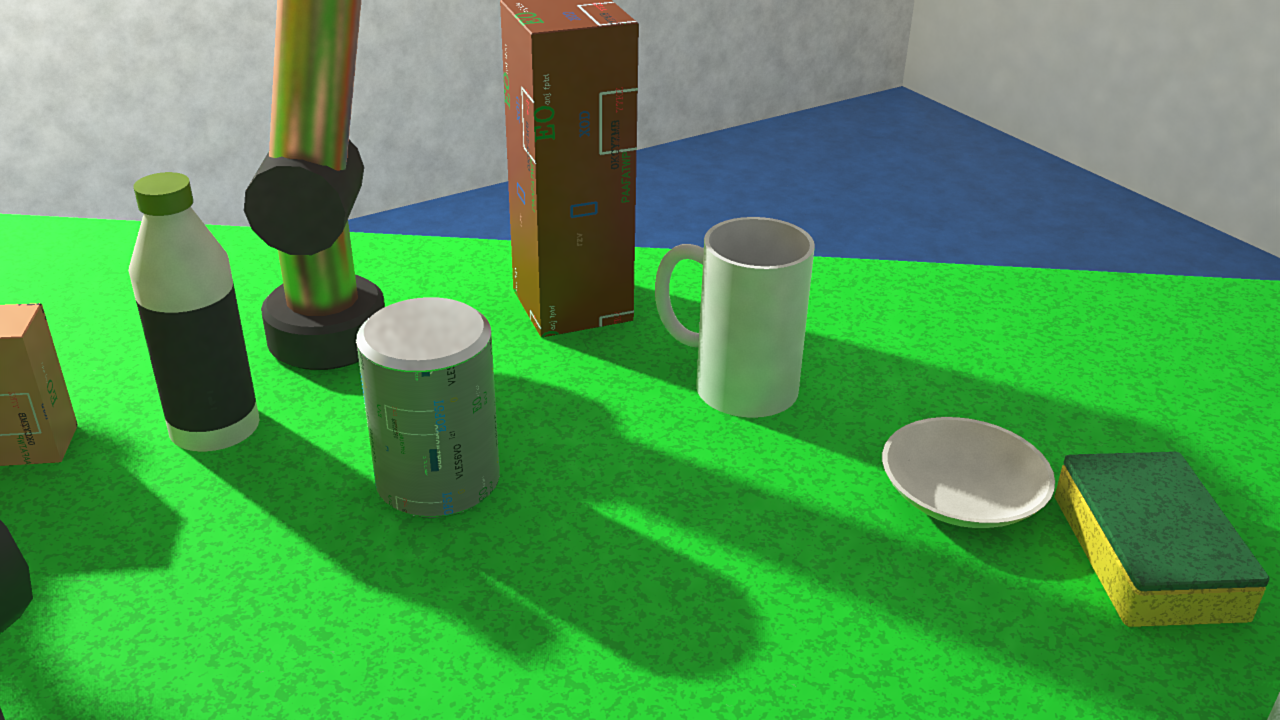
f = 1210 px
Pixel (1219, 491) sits 29.0 inches from the camera.
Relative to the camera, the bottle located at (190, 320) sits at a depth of 27.6 inches.
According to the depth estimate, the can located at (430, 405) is 25.8 inches from the camera.
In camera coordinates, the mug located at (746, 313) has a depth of 29.5 inches.
